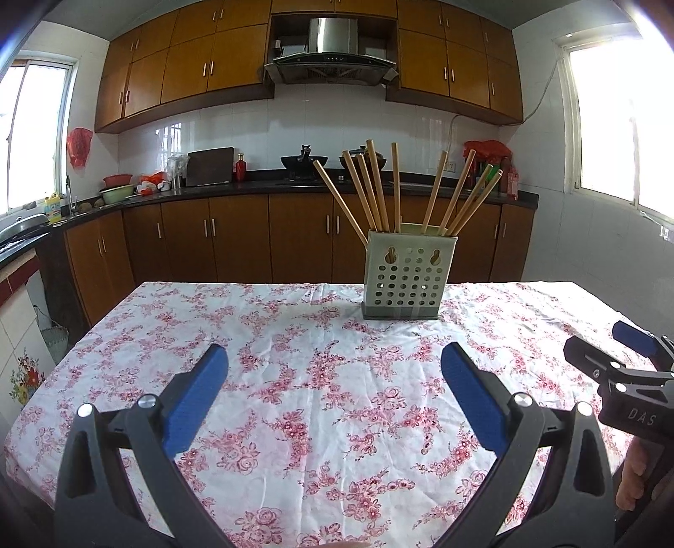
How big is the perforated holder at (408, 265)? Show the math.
True size ≈ 15.6 cm
Edges: (405, 319), (414, 224)
Size in pixels = √((414 - 405)² + (319 - 224)²) = 95 px
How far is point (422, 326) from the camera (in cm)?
39.0
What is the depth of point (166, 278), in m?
1.572
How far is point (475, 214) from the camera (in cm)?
152.7
